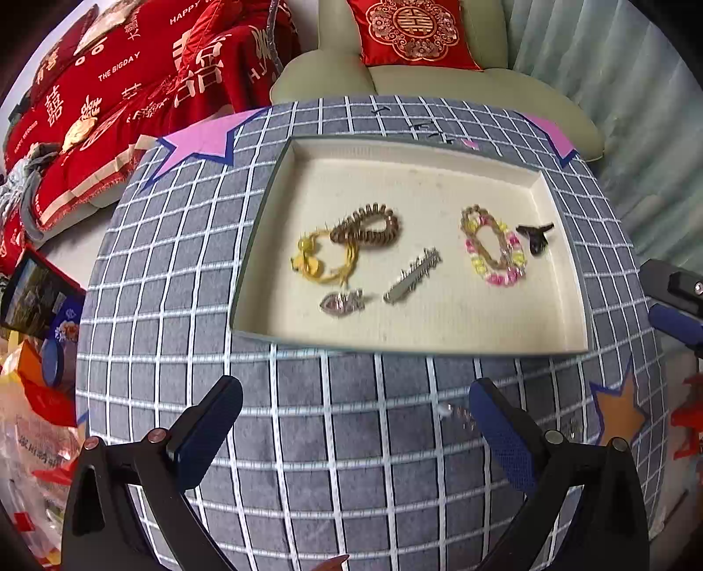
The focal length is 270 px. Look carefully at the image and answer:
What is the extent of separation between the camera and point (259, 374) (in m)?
0.192

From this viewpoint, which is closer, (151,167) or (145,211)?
(145,211)

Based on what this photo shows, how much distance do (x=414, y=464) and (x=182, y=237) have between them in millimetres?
300

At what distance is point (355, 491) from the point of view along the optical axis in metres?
0.161

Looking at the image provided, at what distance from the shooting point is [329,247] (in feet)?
0.743

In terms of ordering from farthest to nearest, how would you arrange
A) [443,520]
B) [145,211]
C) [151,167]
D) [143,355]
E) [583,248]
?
1. [151,167]
2. [145,211]
3. [583,248]
4. [143,355]
5. [443,520]

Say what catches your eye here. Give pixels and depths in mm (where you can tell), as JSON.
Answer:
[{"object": "small pink-stone clip", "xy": [342, 302], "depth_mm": 206}, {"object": "beaded bracelet", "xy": [494, 252]}, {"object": "pale sofa", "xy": [439, 83], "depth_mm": 545}, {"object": "red cushion", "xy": [413, 31]}, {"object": "brown coil hair tie", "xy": [367, 226]}, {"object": "yellow cord bracelet", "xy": [323, 261]}]

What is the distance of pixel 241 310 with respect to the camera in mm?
184

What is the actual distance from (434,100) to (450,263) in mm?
310

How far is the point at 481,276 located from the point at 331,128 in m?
0.255

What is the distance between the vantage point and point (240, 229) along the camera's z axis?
24.0 cm

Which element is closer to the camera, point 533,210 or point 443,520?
point 443,520

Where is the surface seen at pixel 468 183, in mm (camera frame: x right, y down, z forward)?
(123, -127, 257)

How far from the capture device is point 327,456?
172mm

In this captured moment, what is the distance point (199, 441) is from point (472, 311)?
0.666ft

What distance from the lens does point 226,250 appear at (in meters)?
0.232

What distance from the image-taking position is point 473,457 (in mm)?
167

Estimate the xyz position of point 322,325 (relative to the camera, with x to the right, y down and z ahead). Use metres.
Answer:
(-0.024, 0.019, 0.204)
